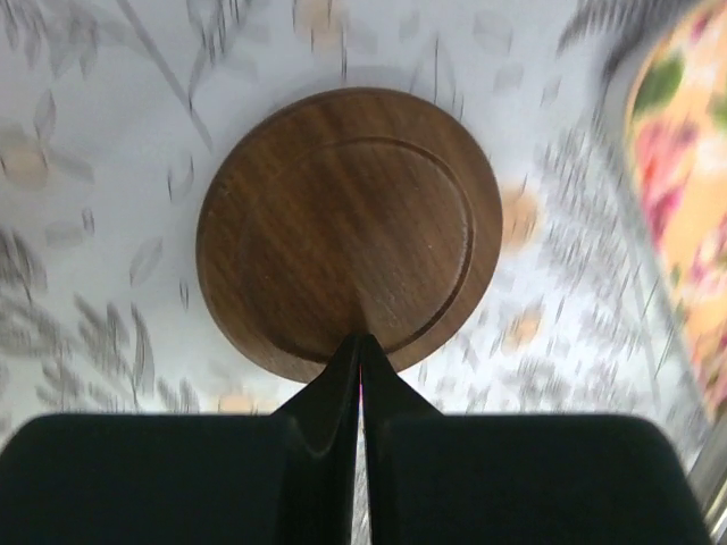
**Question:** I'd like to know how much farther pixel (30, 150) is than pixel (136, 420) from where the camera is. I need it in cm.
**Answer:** 7.6 centimetres

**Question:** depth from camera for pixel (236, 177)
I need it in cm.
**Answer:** 12.2 centimetres

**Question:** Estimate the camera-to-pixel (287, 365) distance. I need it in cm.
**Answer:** 14.5 centimetres

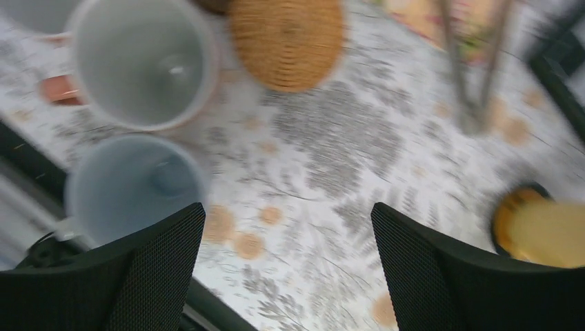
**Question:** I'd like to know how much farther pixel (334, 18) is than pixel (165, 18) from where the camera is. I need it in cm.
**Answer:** 8.4 centimetres

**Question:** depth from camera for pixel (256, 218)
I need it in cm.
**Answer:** 29.7 centimetres

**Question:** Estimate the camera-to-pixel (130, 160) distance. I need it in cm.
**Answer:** 22.7 centimetres

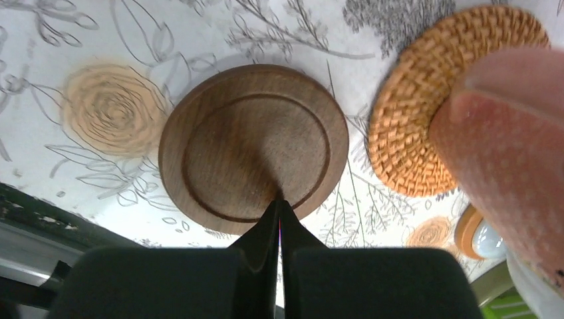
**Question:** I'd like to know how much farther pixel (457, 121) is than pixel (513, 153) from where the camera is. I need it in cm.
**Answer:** 2.7 centimetres

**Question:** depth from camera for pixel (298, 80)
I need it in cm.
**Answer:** 11.9 centimetres

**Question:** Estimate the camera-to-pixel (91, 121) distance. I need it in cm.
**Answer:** 11.2 centimetres

